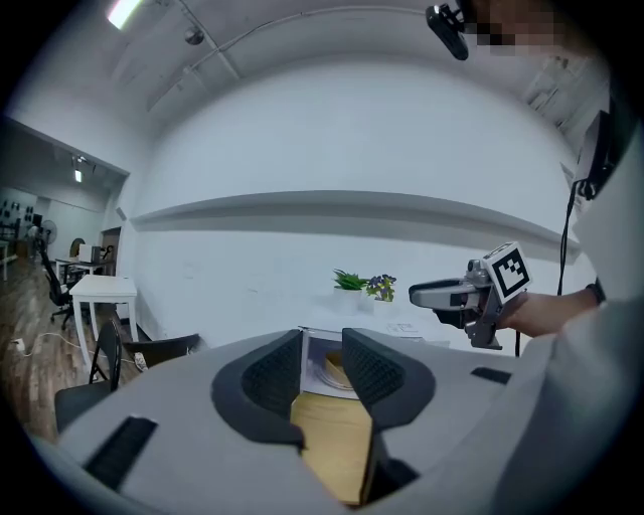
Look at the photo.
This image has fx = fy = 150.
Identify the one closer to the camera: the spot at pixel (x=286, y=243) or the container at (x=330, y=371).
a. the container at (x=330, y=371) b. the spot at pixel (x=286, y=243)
a
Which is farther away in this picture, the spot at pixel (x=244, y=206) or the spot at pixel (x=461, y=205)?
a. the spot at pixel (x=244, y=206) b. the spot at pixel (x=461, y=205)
a
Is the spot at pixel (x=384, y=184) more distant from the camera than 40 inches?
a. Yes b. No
b
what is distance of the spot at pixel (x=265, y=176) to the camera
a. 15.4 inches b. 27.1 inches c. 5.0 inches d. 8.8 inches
b
